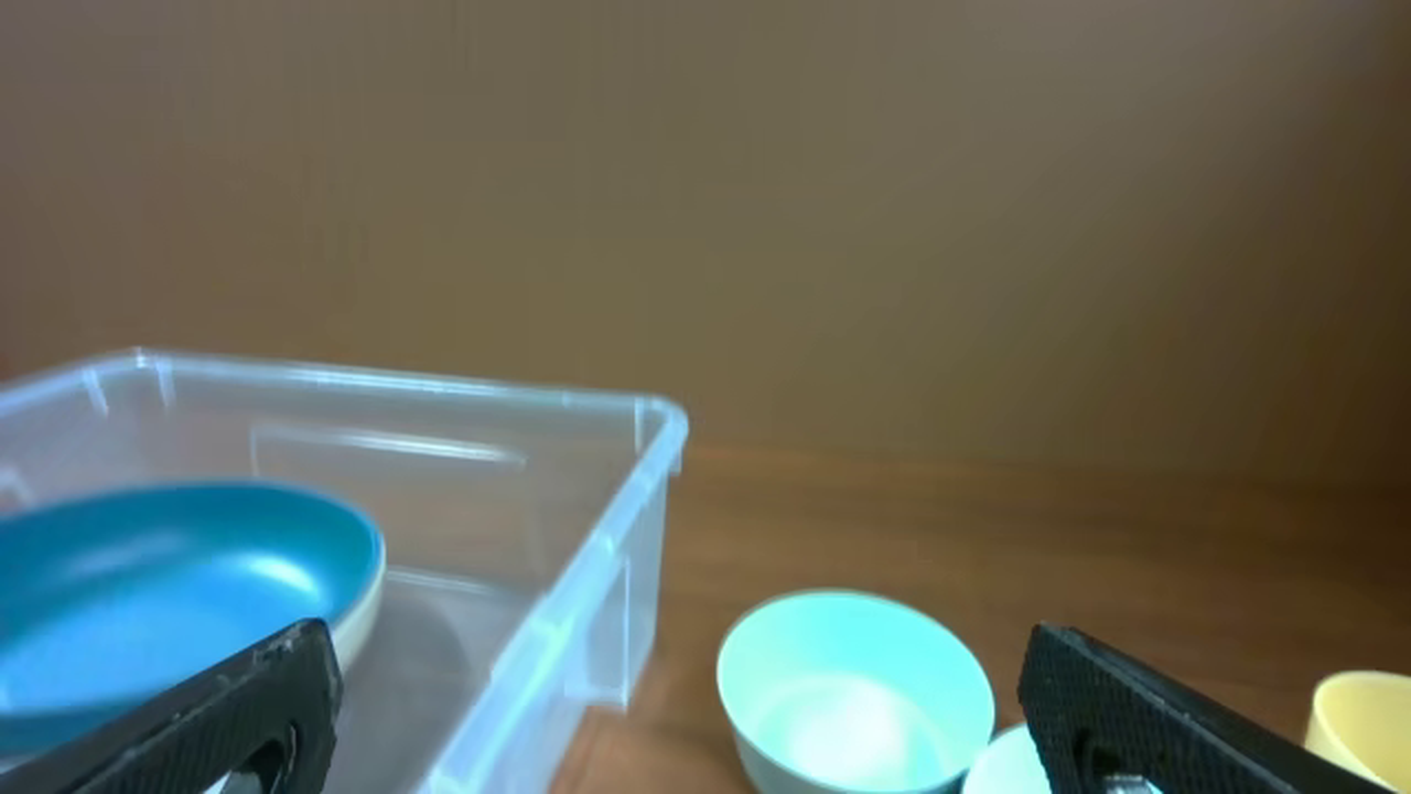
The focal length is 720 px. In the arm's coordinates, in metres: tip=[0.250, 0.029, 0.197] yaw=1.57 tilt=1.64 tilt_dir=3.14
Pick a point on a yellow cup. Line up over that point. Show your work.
Yellow cup: at (1359, 724)
Where the gripper would land: below the image
Gap right in the image ≈ 0.242 m
Gap up in the image ≈ 0.127 m
Image right, in the arm's axes = (cos(yaw), sin(yaw)) = (cos(1.57), sin(1.57)) = (0.001, 1.000)
Image up, in the arm's axes = (-sin(yaw), cos(yaw)) = (-1.000, 0.001)
Move = gap right × image right + gap up × image up = 0.242 × (0.001, 1.000) + 0.127 × (-1.000, 0.001) = (-0.127, 0.242) m
Target = tip + move = (0.250, 0.029) + (-0.127, 0.242) = (0.123, 0.271) m
Length of the move = √((-0.127)² + 0.242²) = 0.273 m
Lined up to begin with (within 0.02 m)? 0.273 ≥ 0.02, so no
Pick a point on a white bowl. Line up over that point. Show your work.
White bowl: at (854, 684)
Where the gripper would land: below the image
Gap right in the image ≈ 0.077 m
Gap up in the image ≈ 0.214 m
Image right, in the arm's axes = (cos(yaw), sin(yaw)) = (cos(1.57), sin(1.57)) = (0.001, 1.000)
Image up, in the arm's axes = (-sin(yaw), cos(yaw)) = (-1.000, 0.001)
Move = gap right × image right + gap up × image up = 0.077 × (0.001, 1.000) + 0.214 × (-1.000, 0.001) = (-0.214, 0.077) m
Target = tip + move = (0.250, 0.029) + (-0.214, 0.077) = (0.036, 0.106) m
Length of the move = √((-0.214)² + 0.077²) = 0.227 m
Lined up to begin with (within 0.02 m)? 0.227 ≥ 0.02, so no
